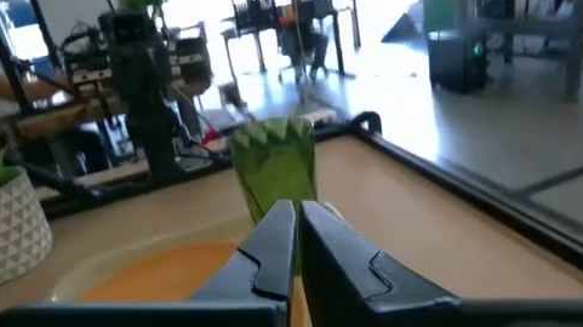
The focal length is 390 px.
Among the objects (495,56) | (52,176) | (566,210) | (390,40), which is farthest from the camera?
(390,40)

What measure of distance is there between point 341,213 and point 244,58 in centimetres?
474.4

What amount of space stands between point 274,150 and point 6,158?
0.465 m

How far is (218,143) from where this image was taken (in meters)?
0.820

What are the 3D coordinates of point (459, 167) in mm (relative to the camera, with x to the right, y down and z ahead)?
(1054, 25, 2535)

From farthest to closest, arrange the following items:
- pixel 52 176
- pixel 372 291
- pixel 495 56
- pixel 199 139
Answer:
pixel 495 56 → pixel 199 139 → pixel 52 176 → pixel 372 291

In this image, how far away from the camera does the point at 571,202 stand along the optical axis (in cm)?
204.8

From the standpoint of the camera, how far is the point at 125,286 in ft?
1.406

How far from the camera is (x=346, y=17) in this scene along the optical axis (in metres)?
5.240

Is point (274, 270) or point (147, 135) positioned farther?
point (147, 135)

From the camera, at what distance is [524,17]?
365.5cm

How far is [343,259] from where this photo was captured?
0.236 feet

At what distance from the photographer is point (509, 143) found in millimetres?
2747

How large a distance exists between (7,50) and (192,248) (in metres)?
1.679

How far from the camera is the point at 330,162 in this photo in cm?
70.9

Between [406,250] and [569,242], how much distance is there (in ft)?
0.519

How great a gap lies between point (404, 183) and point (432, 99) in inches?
138.10

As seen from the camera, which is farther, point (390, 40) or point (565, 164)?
point (390, 40)

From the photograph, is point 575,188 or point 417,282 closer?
point 417,282

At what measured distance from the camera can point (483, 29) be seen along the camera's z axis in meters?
3.787

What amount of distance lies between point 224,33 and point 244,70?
0.546 metres

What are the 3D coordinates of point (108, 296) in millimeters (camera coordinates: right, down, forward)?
(-200, 144, 417)

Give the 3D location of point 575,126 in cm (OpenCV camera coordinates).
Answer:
(196.5, -25.9, 282.9)
